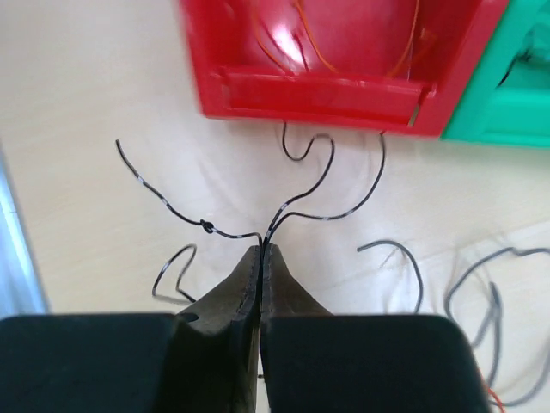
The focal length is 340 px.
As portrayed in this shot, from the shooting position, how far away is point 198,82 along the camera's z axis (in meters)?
0.161

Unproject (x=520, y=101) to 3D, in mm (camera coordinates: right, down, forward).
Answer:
(109, -48, 150)

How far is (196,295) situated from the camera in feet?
0.695

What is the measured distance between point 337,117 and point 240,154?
6.8 cm

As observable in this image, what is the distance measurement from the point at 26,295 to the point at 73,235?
0.050m

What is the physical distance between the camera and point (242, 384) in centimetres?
6.1

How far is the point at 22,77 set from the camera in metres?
0.222

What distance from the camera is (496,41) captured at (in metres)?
0.130

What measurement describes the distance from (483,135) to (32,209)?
0.270 metres

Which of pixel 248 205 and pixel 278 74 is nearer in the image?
pixel 278 74

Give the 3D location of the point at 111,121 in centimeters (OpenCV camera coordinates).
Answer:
(-10.6, -5.6, 21.6)

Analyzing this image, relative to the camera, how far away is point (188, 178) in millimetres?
212

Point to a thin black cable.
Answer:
(325, 174)

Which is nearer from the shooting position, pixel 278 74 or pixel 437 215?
pixel 278 74

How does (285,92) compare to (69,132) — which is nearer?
(285,92)

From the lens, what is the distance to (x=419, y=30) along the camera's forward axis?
0.616ft

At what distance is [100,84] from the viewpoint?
21.7cm
